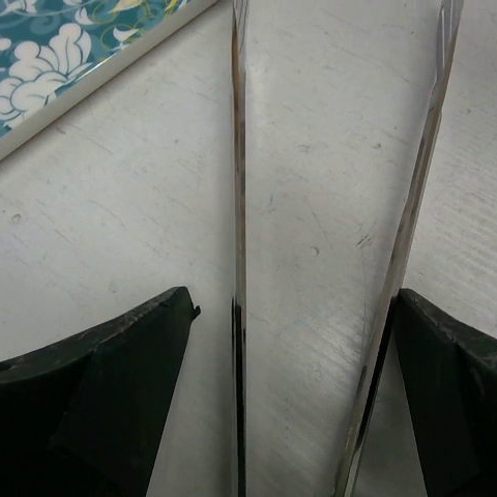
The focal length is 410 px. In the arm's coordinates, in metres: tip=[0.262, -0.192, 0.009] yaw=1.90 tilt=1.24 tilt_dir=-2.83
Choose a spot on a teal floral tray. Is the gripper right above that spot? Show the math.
Teal floral tray: pixel (40, 46)
Spot straight below the gripper: (289, 301)
Offset right in the image ~ -0.121 m
Offset up in the image ~ 0.124 m
Image right, in the arm's axes = (cos(yaw), sin(yaw)) = (cos(1.90), sin(1.90)) = (-0.323, 0.946)
Image up, in the arm's axes = (-sin(yaw), cos(yaw)) = (-0.946, -0.323)
Move = offset right * image right + offset up * image up = -0.121 * (-0.323, 0.946) + 0.124 * (-0.946, -0.323) = (-0.078, -0.155) m
New position = tip + move = (0.262, -0.192) + (-0.078, -0.155) = (0.184, -0.347) m
Length of the move = sqrt((-0.078)**2 + (-0.155)**2) = 0.174 m
Lined up (within 0.02 m)? 0.174 >= 0.02, so no
